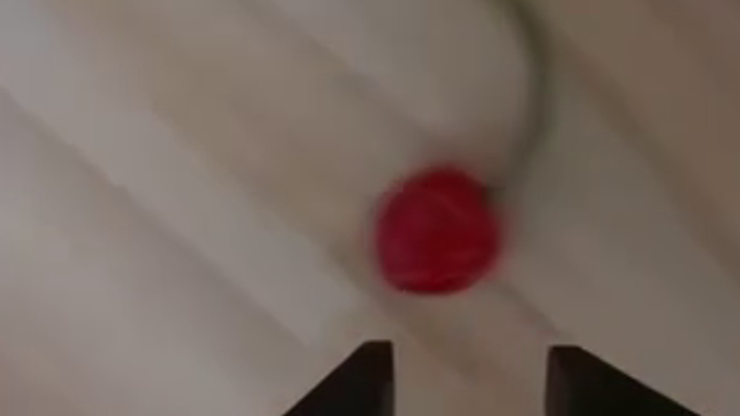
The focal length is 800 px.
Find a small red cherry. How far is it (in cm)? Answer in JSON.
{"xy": [438, 225], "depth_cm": 14.6}
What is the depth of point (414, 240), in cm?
14.7
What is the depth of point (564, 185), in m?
0.154
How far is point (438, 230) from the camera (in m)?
0.146
